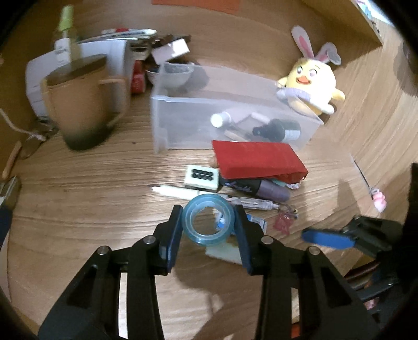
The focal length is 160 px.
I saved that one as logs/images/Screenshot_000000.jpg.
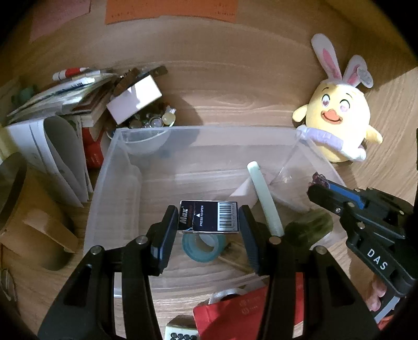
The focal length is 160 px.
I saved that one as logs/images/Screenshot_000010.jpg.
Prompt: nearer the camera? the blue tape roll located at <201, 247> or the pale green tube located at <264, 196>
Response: blue tape roll

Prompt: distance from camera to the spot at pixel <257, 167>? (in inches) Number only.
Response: 8.3

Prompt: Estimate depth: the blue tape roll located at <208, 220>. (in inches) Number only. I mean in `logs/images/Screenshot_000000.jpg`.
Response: 6.0

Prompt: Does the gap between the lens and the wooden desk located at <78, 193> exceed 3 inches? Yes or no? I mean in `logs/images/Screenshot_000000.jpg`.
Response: yes

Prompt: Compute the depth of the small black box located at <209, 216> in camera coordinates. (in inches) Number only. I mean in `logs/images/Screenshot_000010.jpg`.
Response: 4.7

